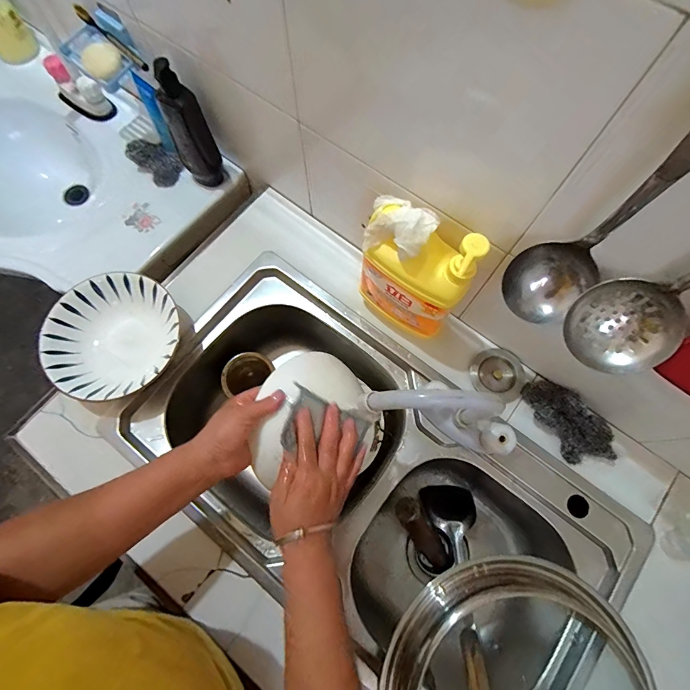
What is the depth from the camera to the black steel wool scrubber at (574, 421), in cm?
57.1
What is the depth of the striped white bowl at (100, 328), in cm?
59.7
